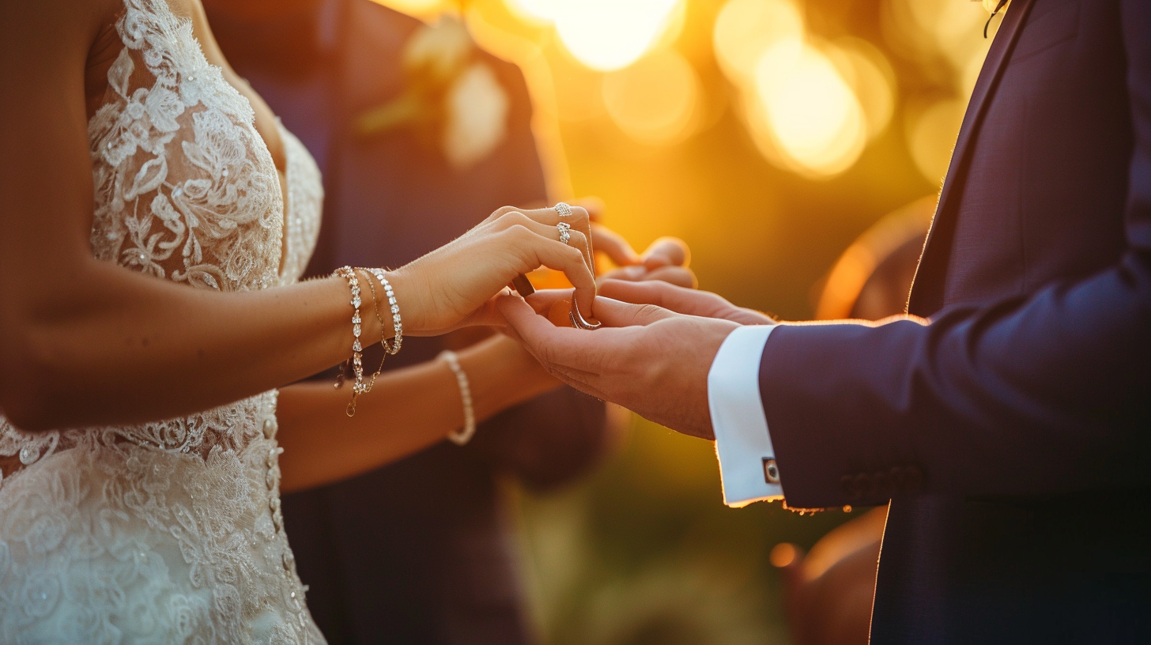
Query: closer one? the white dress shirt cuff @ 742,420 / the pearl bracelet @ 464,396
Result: The white dress shirt cuff.
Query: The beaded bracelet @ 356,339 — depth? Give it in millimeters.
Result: Approximately 453 mm.
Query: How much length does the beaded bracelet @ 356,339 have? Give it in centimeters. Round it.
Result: Approximately 7 cm.
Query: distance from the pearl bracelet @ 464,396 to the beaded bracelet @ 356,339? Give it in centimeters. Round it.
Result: Approximately 19 cm.
